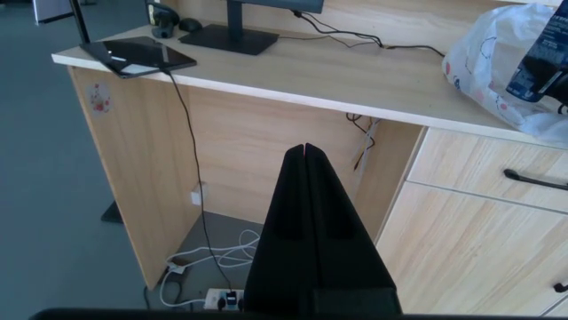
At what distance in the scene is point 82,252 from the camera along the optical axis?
1391 mm

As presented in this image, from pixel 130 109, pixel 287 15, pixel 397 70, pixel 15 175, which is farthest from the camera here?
pixel 15 175

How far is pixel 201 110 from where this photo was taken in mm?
1230

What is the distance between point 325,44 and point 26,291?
1600 millimetres

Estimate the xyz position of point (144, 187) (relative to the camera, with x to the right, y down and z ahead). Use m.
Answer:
(-0.493, 0.066, 1.003)

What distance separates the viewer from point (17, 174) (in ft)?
5.719

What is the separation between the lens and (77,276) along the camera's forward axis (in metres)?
1.309

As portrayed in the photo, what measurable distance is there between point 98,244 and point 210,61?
1254 millimetres

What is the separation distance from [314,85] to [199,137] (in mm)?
868

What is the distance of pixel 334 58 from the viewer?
759mm

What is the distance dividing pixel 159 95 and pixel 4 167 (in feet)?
5.122

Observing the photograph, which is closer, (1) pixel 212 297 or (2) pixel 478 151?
(2) pixel 478 151

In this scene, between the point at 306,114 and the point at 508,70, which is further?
the point at 306,114

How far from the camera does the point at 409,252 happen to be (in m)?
0.769

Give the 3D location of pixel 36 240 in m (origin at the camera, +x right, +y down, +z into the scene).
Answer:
(-1.244, 0.358, 1.433)

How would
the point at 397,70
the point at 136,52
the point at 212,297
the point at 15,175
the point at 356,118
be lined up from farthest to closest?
the point at 15,175
the point at 212,297
the point at 356,118
the point at 397,70
the point at 136,52

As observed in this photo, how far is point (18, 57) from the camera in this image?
8.891 feet

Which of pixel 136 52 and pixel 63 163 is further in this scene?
pixel 63 163

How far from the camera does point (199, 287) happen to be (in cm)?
129.4

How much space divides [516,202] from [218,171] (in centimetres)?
115.7

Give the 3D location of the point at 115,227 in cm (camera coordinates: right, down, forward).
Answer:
(-88.7, 30.7, 149.9)

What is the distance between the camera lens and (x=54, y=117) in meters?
2.126

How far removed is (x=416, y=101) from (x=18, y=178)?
2.204 meters
